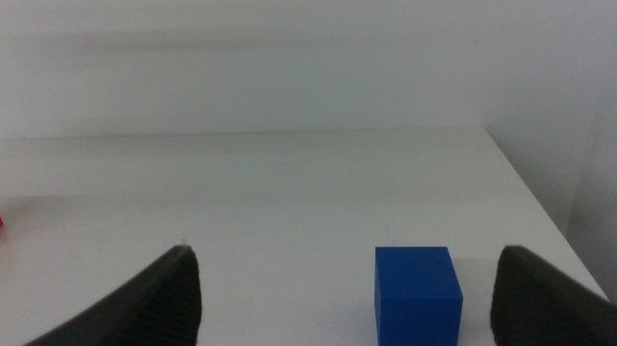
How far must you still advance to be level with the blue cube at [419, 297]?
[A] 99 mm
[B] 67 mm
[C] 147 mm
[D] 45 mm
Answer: [C]
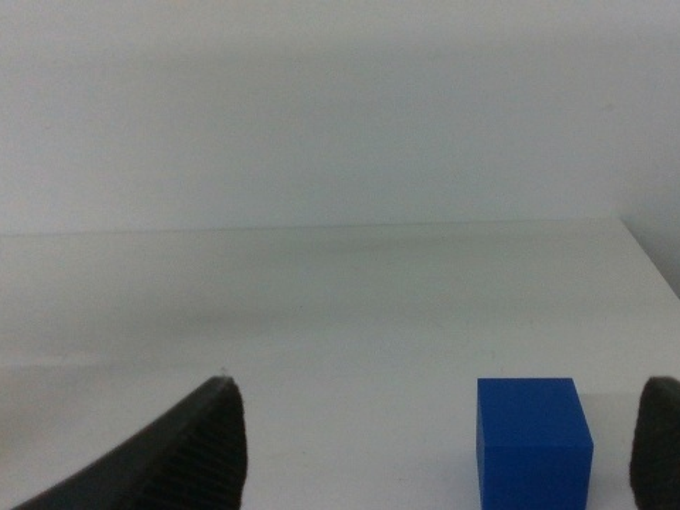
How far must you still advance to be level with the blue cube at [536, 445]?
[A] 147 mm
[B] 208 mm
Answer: [A]
